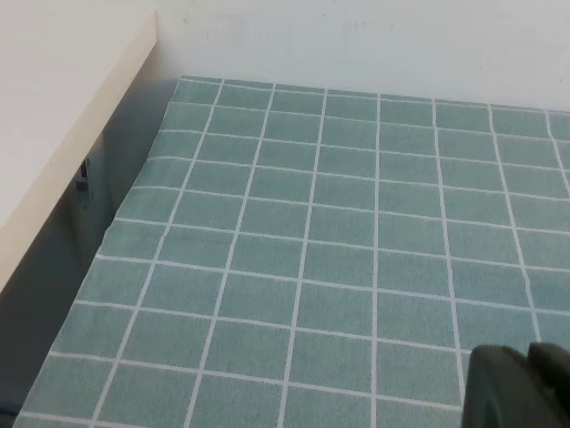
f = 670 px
Work out how far the spot at pixel (x=314, y=70) is from the camera's viewpoint. Answer: 62.3 cm.
Work out how far the spot at pixel (x=235, y=162) is from the camera's viewpoint. Answer: 53.1 cm.
Work out how far the spot at pixel (x=369, y=91) is from the camera's viewpoint. Answer: 62.9 cm.
Work out how far the spot at pixel (x=313, y=376) is from the camera's viewpoint. Answer: 37.4 cm.
